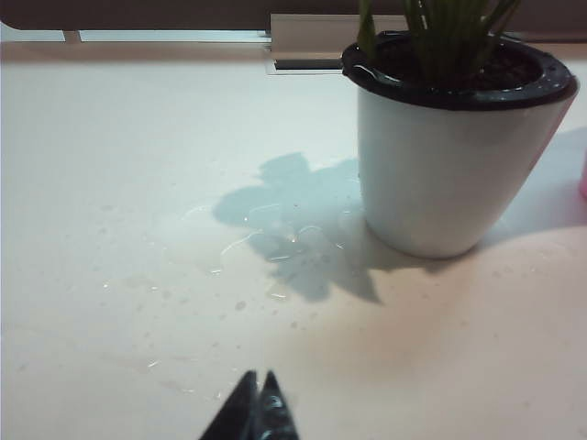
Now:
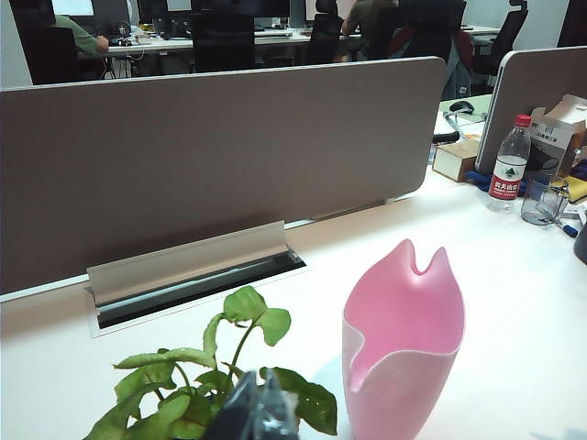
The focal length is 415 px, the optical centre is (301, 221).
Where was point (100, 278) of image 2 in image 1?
[282, 28]
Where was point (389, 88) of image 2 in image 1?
out of view
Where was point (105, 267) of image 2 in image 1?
[288, 17]
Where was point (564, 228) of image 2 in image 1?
out of view
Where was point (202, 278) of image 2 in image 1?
hidden
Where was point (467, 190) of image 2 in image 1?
out of view
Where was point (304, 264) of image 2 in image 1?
hidden
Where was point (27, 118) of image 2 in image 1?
out of view
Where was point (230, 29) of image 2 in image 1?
out of view
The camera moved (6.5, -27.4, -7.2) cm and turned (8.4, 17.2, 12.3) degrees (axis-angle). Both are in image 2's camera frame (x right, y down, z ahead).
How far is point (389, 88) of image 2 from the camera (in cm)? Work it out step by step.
Same point in image 1: out of view, so can't triangulate
Depth ≈ 88.2 cm
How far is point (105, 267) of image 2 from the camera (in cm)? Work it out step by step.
Same point in image 1: (288, 17)
Lens distortion: small
With the camera's turn undone = (288, 17) rotated by (-8.4, -17.2, -12.3) degrees = (125, 97)
Shift in y = 97 - 267 = -170 px
Pixels from centre = 97 - 221 = -124 px
Depth = (focal length · move down - pixels from centre · move ahead) / shift = (415 · (-27.4) - (-124) · (-7.2)) / (-170) = (-11371 - 892.8) / (-170) = -12263.8 / (-170) = 72.1 cm
